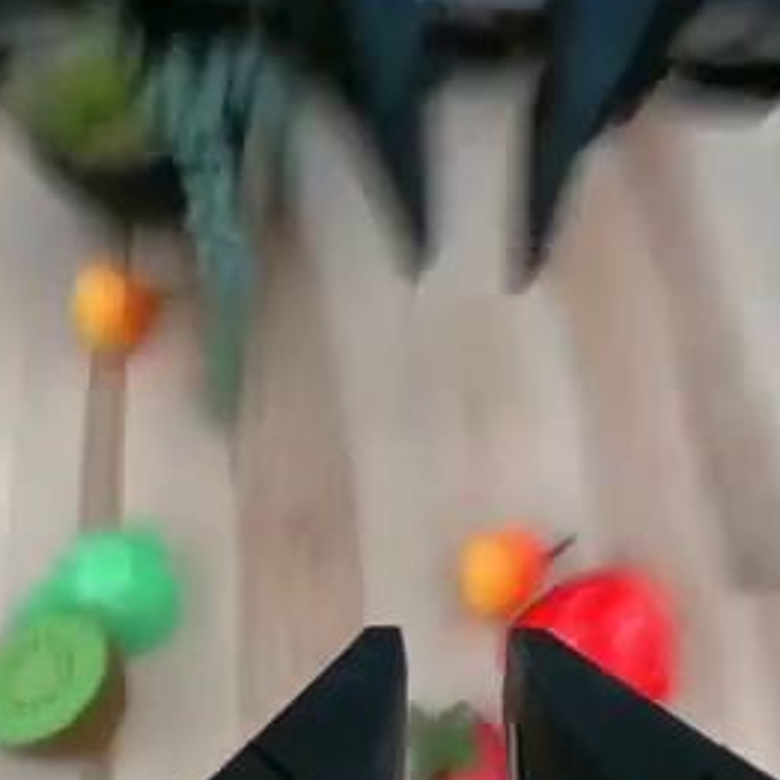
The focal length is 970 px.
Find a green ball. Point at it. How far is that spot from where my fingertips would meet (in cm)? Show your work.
Where the fingertips would meet: at (457, 663), depth ≈ 10.9 cm
Green ball: at (108, 582), depth ≈ 33.3 cm
Ahead = object depth - fingertip depth = 33.3 - 10.9 = 22.4 cm
Right of the fingertips ≈ -9.9 cm
Down from the fingertips ≈ 1.0 cm
Distance = √(ahead² + right² + down²) = √(22.4² + (-9.9)² + 1.0²) = 24.5 cm
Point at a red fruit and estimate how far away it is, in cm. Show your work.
Location: (605, 611)
Opposite edges: (553, 587), (676, 653)
Size in pixels = √((676 - 553)² + (653 - 587)²) = 140 px
Real size ≈ 4.6 cm
Distance from the camera = focal length × real size / size in pixels = 970 × 4.6 / 140 = 31.9 cm
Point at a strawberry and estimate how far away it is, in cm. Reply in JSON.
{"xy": [454, 736], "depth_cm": 30.4}
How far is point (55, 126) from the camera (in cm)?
37.6
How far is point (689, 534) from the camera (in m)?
0.361
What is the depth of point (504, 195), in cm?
43.4
